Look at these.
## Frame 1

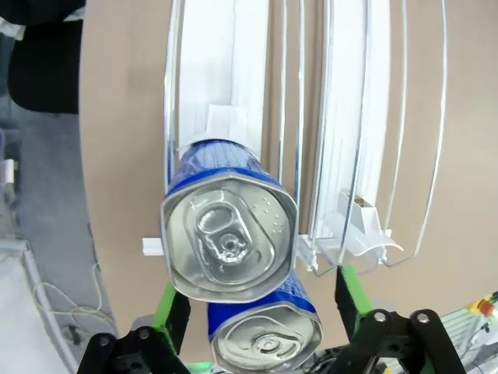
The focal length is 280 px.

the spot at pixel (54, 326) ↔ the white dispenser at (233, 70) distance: 68 inches
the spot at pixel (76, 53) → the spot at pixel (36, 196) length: 32 inches
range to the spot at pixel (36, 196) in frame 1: 40 inches
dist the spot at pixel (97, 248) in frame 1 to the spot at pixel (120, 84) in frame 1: 6 inches
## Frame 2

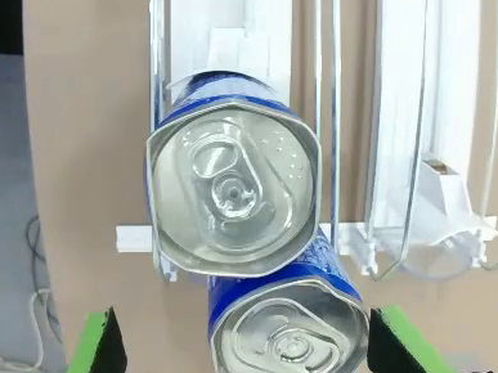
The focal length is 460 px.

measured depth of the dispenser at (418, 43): 10 inches
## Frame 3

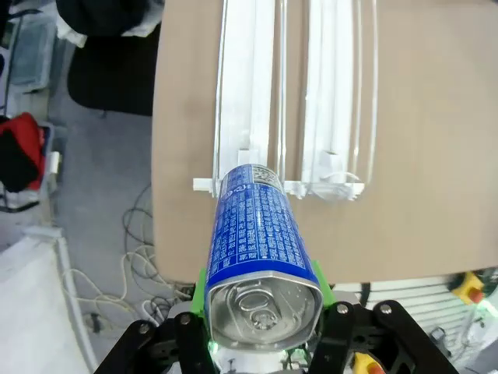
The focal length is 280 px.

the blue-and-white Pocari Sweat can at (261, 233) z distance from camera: 5 inches
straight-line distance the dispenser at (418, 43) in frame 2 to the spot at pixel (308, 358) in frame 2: 8 inches
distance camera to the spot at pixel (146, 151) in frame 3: 49 inches
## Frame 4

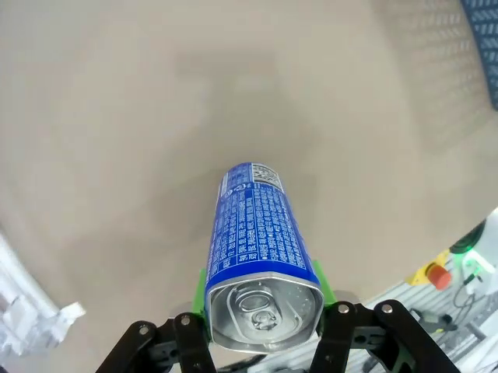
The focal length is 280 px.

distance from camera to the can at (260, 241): 5 inches
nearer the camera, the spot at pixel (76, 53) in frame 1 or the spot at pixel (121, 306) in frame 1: the spot at pixel (121, 306) in frame 1
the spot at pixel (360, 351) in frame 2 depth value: 6 inches
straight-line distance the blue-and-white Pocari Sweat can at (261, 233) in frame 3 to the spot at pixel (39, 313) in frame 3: 63 inches
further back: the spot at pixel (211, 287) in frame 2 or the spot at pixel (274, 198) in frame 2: the spot at pixel (211, 287) in frame 2
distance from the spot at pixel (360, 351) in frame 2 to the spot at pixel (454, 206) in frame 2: 5 inches
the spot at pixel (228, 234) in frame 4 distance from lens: 5 inches
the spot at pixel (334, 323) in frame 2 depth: 6 inches
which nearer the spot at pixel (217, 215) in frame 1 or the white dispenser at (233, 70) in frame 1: the spot at pixel (217, 215) in frame 1
